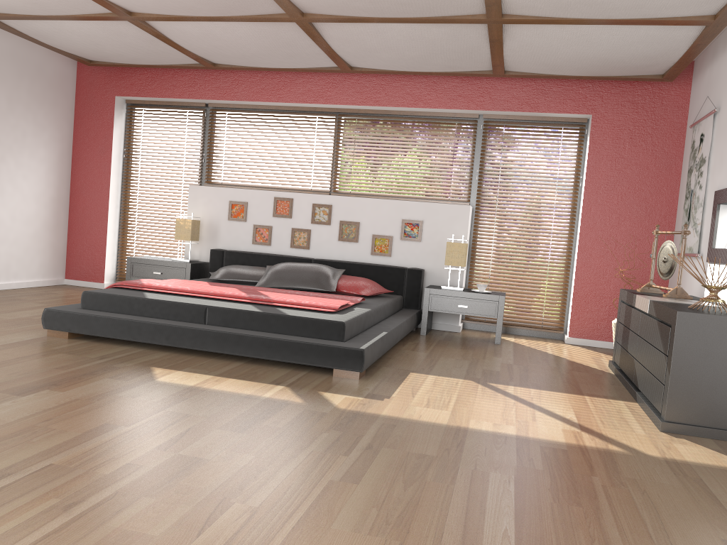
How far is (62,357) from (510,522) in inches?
108

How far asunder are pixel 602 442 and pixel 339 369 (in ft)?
4.91

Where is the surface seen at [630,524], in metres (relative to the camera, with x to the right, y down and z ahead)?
(0.85, 0.81, 2.02)

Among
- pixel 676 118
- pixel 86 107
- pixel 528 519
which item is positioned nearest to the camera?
pixel 528 519

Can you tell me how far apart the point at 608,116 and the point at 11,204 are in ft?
18.8

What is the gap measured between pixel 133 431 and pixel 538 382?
2566 mm

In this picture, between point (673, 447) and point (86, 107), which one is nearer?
point (673, 447)

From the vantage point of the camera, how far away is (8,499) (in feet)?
5.99

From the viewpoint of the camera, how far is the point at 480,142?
6144mm

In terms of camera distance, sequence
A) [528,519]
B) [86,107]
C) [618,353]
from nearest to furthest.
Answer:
[528,519] < [618,353] < [86,107]

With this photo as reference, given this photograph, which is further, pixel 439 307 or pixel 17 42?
pixel 17 42

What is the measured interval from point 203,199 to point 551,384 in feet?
13.4

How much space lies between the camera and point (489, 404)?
3.38 meters

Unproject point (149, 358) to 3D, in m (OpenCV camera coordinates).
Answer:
(-1.28, 0.52, 3.77)

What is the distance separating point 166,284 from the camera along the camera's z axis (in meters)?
4.59

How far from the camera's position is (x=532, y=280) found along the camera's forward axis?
6.11 meters

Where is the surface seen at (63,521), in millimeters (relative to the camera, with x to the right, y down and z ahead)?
(-823, 683, 1727)

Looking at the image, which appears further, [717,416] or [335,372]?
[335,372]

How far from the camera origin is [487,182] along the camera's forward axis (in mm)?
6131

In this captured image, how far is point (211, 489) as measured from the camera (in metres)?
2.02

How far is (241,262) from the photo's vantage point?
6.24 m

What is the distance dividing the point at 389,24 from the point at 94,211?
13.5 feet

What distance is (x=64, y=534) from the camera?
1.66 m
